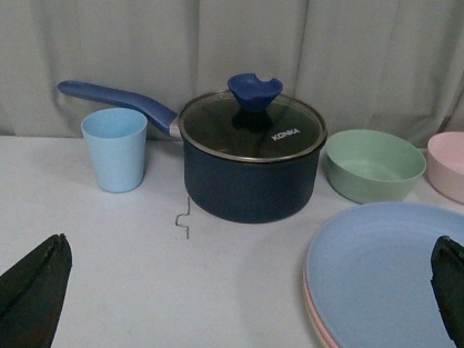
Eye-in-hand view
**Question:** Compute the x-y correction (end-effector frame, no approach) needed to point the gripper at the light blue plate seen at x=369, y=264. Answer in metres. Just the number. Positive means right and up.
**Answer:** [0.156, -0.249]

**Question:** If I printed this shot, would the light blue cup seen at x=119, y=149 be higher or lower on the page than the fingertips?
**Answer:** higher

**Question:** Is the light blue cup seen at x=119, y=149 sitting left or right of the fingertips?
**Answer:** left

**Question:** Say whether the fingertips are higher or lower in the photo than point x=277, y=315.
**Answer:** higher

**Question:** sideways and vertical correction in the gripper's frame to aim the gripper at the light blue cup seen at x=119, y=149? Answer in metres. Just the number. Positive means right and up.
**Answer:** [-0.102, -0.186]

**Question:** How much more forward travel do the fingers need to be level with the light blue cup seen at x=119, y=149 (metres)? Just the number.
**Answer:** 0.356

